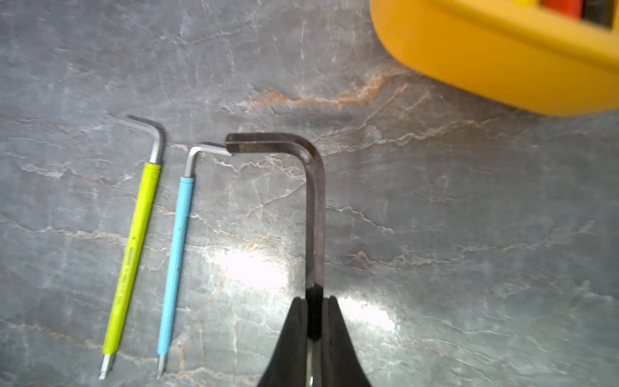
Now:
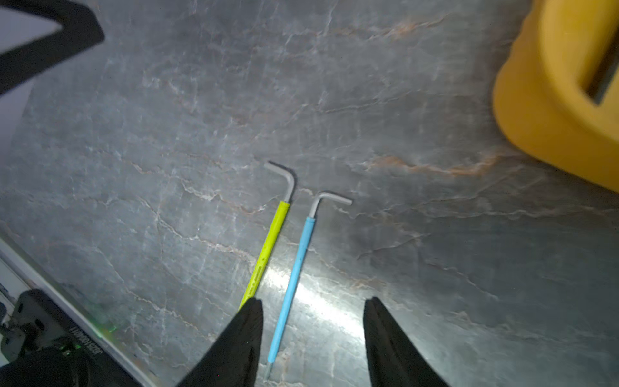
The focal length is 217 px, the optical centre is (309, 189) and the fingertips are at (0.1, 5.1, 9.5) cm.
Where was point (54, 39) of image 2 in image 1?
out of view
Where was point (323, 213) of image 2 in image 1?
[203, 170]
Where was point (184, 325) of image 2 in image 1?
[53, 338]
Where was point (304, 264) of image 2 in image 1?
[188, 235]
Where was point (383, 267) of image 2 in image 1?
[276, 220]
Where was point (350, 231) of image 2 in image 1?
[237, 186]
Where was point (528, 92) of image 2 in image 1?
out of view
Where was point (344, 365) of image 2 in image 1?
[247, 336]
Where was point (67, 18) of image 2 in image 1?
out of view
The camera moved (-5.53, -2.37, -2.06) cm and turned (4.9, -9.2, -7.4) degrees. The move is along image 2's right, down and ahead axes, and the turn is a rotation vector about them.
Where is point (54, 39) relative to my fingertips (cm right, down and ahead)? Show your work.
Match in image 1: out of view, so can't triangulate
Estimated depth ≈ 10.6 cm
Right of the camera ≈ -12.5 cm
Down from the camera ≈ -6.8 cm
Offset = (right, down, depth) - fingertips = (-12.5, -6.8, 10.6) - (0.1, 5.1, 9.5) = (-12.6, -11.9, 1.1) cm
Would the fingertips close on that exact spot? no
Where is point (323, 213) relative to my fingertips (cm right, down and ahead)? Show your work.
Match in image 1: (203, 170)
Lens distortion: small
Without the rotation = (203, 170) rotated by (-4.9, 9.2, 7.4) degrees = (246, 179)
Parallax in x = 246 - 323 = -77 px
Pixels from centre = 246 - 309 = -63 px
Depth = (focal length · move right - pixels from centre · move ahead) / parallax = (217 · (-5.53) - (-63) · (-2.06)) / (-77) = (-1200.01 - 129.78) / (-77) = -1329.79 / (-77) = 17.3 cm
Right of the camera ≈ 1.2 cm
Down from the camera ≈ 1.7 cm
Offset = (right, down, depth) - fingertips = (1.2, 1.7, 17.3) - (0.1, 5.1, 9.5) = (1.1, -3.4, 7.8) cm
Would the fingertips close on that exact spot? no
